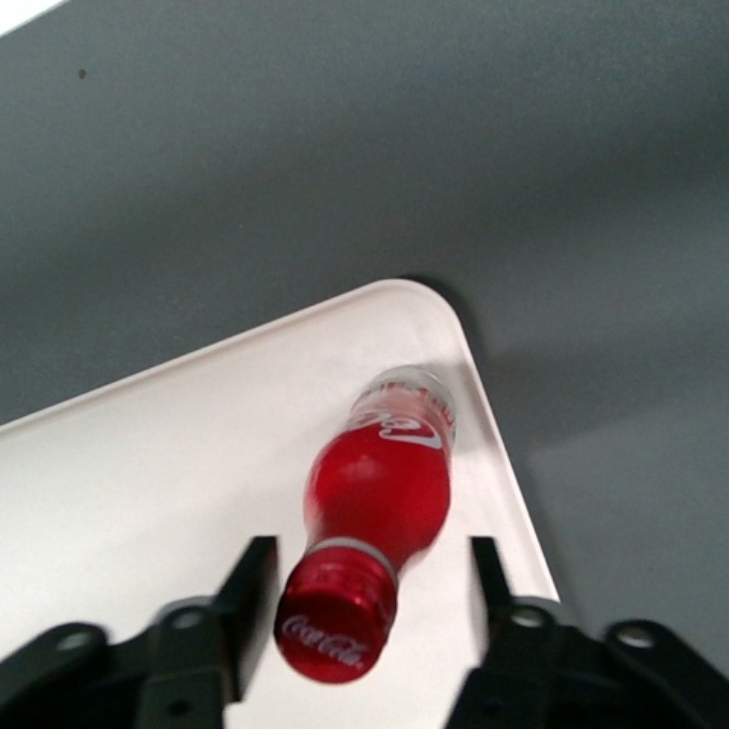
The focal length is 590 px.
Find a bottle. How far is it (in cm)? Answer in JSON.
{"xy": [378, 486], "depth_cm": 17.7}
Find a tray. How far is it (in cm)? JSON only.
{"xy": [137, 486], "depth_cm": 32.8}
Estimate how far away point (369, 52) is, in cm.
28.0
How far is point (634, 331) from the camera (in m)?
0.293
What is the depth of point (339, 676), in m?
0.134
